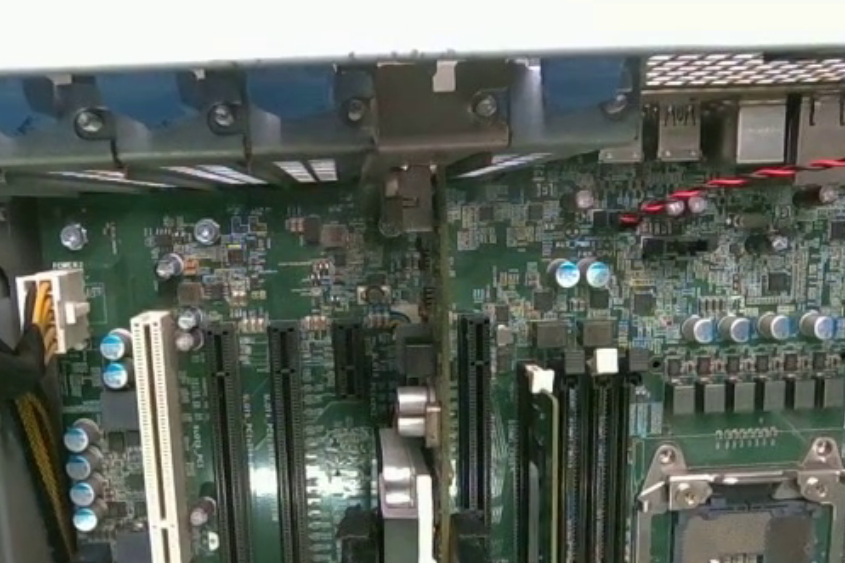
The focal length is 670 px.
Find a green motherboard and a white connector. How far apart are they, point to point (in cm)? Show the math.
Green motherboard: pixel (291, 286), depth ≈ 21.6 cm
White connector: pixel (158, 422), depth ≈ 20.9 cm
Difference across the image ≈ 5.9 cm
Depth difference = 21.6 - 20.9 = 0.7 cm
Distance = √(difference across the image² + depth difference²) = √(5.9² + 0.7²) = 5.9 cm
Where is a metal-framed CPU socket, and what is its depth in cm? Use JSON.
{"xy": [742, 551], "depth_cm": 23.5}
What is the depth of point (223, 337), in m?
0.214
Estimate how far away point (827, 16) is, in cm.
6.4
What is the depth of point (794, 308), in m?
0.225
